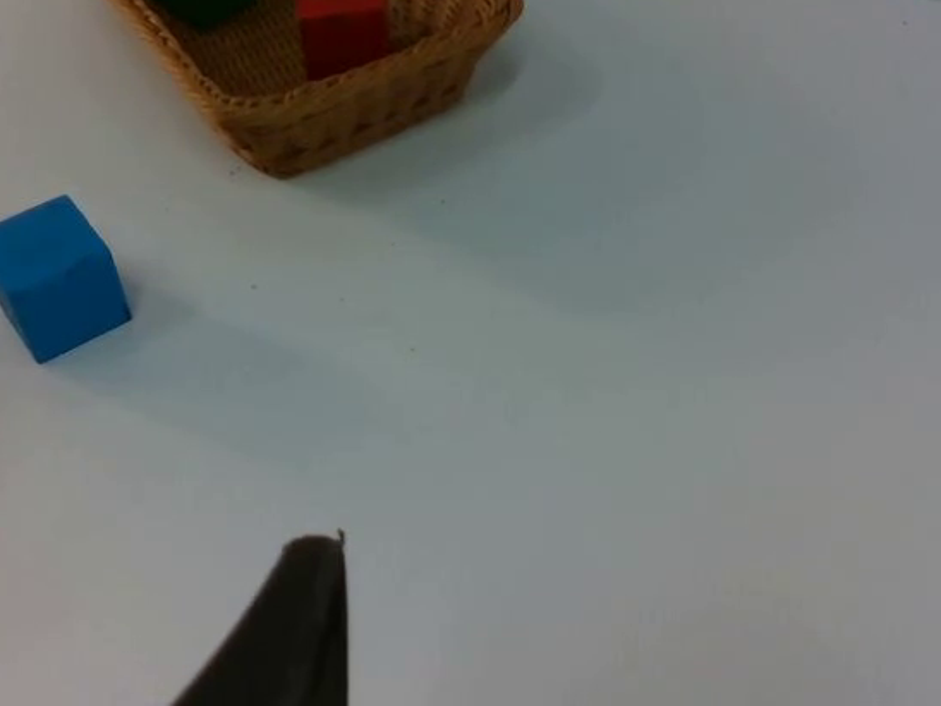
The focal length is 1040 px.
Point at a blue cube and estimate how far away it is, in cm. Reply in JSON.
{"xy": [48, 277], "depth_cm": 47.3}
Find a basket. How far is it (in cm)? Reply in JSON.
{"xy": [356, 105], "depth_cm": 55.8}
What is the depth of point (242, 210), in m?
0.569
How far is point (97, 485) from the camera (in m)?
0.456
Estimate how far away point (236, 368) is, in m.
0.497
